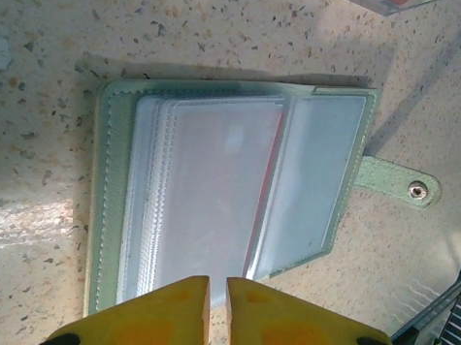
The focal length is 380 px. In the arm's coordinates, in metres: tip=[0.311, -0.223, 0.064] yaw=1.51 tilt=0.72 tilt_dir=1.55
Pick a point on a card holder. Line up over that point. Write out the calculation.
Card holder: pixel (111, 218)
Where the gripper would land: (131, 220)
Offset right in the image ≈ -0.005 m
Offset up in the image ≈ 0.002 m
Image right, in the arm's axes = (cos(yaw), sin(yaw)) = (cos(1.51), sin(1.51)) = (0.061, 0.998)
Image up, in the arm's axes = (-sin(yaw), cos(yaw)) = (-0.998, 0.061)
Move = offset right × image right + offset up × image up = -0.005 × (0.061, 0.998) + 0.002 × (-0.998, 0.061) = (-0.002, -0.005) m
Goal = tip + move = (0.311, -0.223) + (-0.002, -0.005) = (0.309, -0.228) m
Length of the move = √((-0.002)² + (-0.005)²) = 0.005 m
Lined up before the move (within 0.02 m)? 0.005 < 0.02, so yes
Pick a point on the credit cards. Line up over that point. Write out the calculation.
Credit cards: pixel (271, 170)
Where the gripper would land: (131, 220)
Offset right in the image ≈ 0.067 m
Offset up in the image ≈ -0.004 m
Image right, in the arm's axes = (cos(yaw), sin(yaw)) = (cos(1.51), sin(1.51)) = (0.061, 0.998)
Image up, in the arm's axes = (-sin(yaw), cos(yaw)) = (-0.998, 0.061)
Move = offset right × image right + offset up × image up = 0.067 × (0.061, 0.998) + (-0.004) × (-0.998, 0.061) = (0.008, 0.067) m
Goal = tip + move = (0.311, -0.223) + (0.008, 0.067) = (0.319, -0.156) m
Length of the move = √(0.008² + 0.067²) = 0.067 m
Lined up before the move (within 0.02 m)? 0.067 ≥ 0.02, so no
